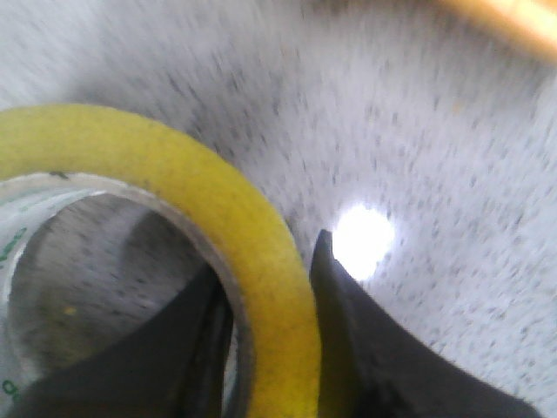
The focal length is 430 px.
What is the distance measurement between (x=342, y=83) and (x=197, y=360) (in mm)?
121

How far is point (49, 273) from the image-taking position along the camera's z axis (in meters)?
0.160

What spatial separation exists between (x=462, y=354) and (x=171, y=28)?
0.543ft

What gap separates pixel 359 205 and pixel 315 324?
7.3 cm

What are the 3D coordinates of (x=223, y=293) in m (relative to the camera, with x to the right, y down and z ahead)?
(-0.013, 0.024, 0.100)

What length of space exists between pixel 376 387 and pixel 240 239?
4.3cm

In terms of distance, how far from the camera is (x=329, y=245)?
0.129 metres

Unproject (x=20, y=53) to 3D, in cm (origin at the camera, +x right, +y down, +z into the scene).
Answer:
(-9.8, -5.2, 16.3)

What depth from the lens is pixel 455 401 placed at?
2.38 inches

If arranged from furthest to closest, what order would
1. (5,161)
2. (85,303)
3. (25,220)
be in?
(85,303) → (25,220) → (5,161)

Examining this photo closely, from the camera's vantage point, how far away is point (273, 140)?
16.4 cm

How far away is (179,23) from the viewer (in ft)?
0.539

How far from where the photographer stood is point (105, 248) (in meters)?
0.161

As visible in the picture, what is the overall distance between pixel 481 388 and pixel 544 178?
0.127m

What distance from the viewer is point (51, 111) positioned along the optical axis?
91mm

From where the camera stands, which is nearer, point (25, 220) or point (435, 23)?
point (25, 220)

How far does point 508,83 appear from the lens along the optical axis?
166 millimetres

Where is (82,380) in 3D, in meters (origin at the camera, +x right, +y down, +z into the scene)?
(-0.028, 0.028, 0.062)

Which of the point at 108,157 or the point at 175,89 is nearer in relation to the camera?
the point at 108,157

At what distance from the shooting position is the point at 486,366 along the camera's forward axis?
162mm

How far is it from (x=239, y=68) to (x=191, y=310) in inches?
4.16

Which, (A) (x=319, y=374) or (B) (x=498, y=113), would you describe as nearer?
(A) (x=319, y=374)

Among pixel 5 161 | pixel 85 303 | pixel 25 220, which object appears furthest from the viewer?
pixel 85 303
